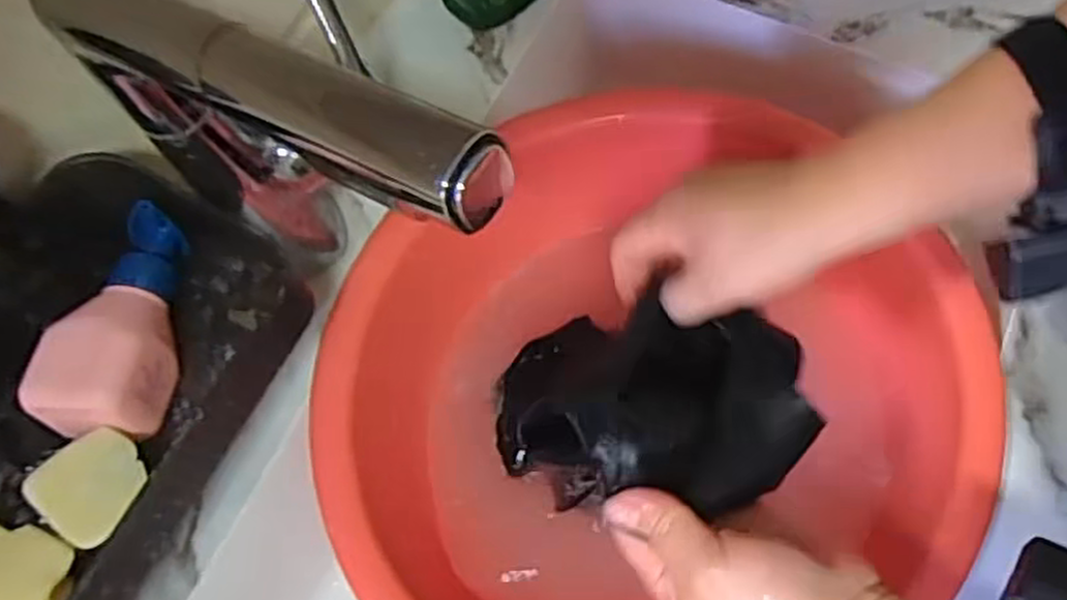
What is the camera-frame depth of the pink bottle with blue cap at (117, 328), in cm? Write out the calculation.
Edges: (173, 221), (65, 438)
True span parallel to the image plane ≈ 10.9 cm
Span in pixels = √((173 − 65)² + (438 − 221)²) = 242 px
Focal length ≈ 790 px
Depth = focal length × true span ÷ span in pixels = 790 × 10.9 ÷ 242 = 35.6 cm
